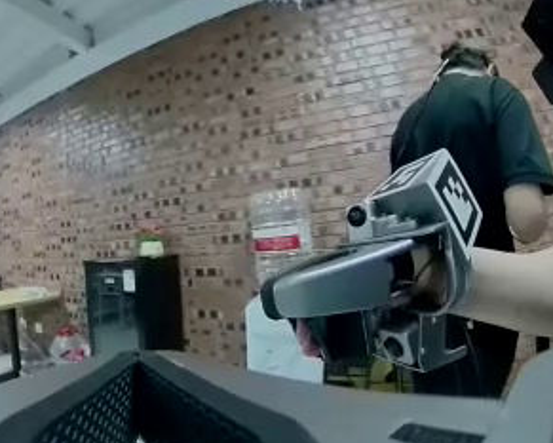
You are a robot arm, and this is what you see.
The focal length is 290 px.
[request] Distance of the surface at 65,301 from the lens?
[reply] Roughly 71.1 inches.
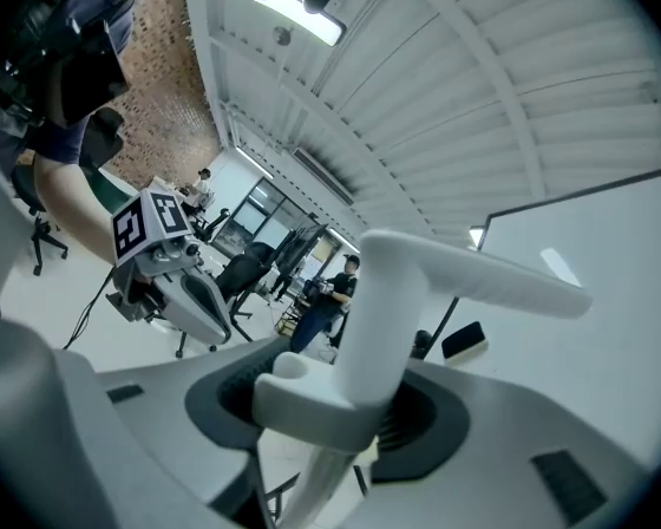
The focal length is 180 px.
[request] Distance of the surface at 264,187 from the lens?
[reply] Roughly 160.8 inches.
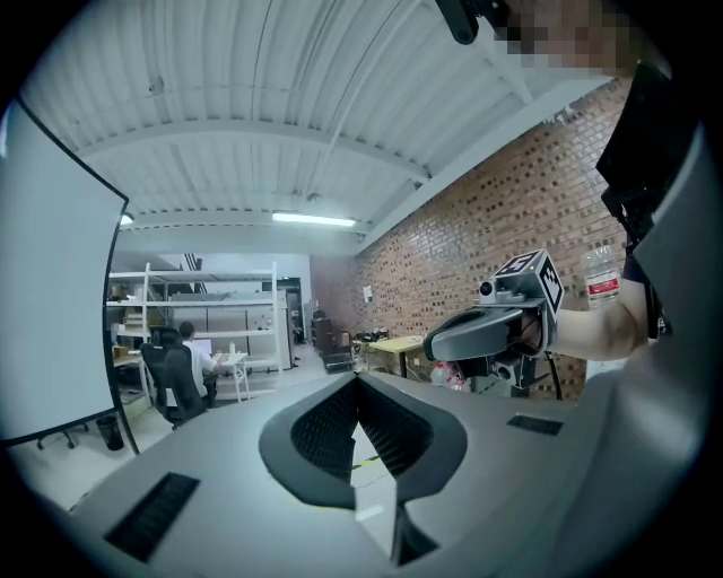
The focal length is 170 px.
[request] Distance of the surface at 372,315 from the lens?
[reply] Roughly 133.5 inches.
